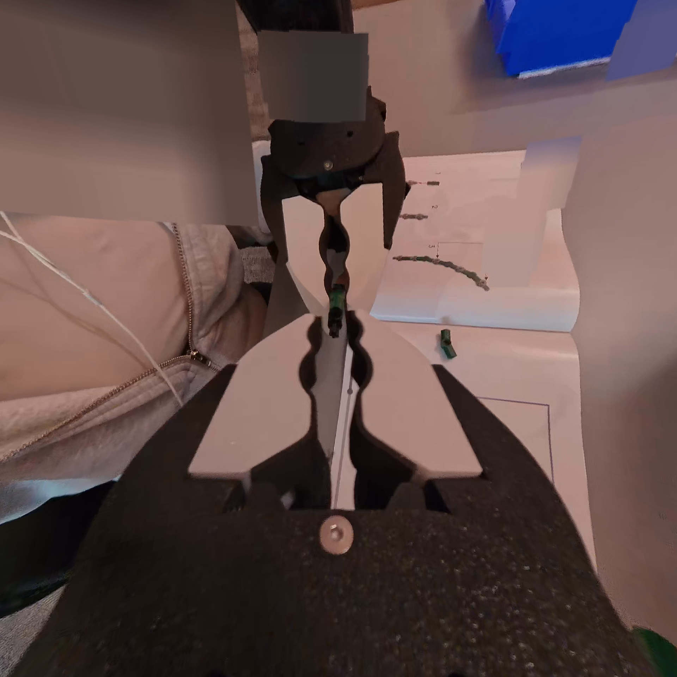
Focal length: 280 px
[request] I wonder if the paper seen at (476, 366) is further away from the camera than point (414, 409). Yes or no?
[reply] Yes
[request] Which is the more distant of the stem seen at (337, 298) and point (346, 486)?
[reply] Point (346, 486), I'd say.
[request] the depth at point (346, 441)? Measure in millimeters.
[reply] It's 230 millimeters away.
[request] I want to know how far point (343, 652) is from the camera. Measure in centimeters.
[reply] Estimated at 3.8 centimeters.
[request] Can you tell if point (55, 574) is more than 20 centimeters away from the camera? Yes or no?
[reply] Yes
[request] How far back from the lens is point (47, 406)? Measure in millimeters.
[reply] 177 millimeters, roughly.
